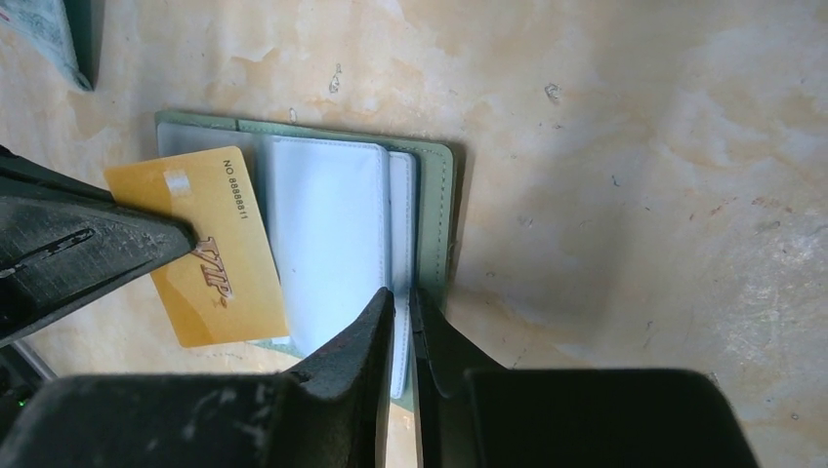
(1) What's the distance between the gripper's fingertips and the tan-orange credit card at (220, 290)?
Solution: 88 millimetres.
